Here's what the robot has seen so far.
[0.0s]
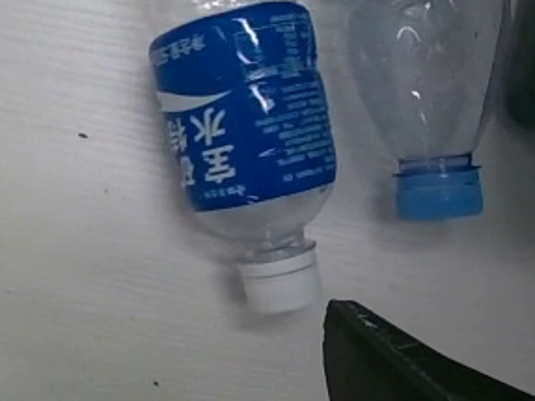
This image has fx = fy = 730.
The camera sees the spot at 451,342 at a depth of 13 in.
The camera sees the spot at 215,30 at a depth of 10 in.
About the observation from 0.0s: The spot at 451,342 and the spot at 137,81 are 7 in apart.
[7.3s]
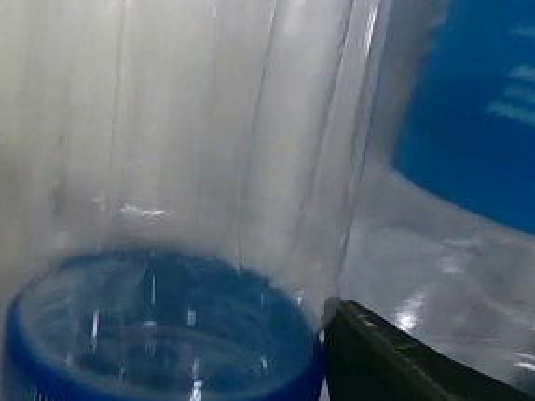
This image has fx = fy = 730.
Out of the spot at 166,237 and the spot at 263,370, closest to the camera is the spot at 263,370.
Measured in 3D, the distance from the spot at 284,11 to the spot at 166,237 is 2 in.
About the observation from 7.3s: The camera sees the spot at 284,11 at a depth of 6 in.
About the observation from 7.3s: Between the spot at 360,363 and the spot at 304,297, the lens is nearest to the spot at 360,363.
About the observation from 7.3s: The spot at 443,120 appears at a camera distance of 6 in.
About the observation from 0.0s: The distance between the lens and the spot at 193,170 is 11 in.
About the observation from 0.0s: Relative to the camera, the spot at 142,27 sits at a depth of 12 in.
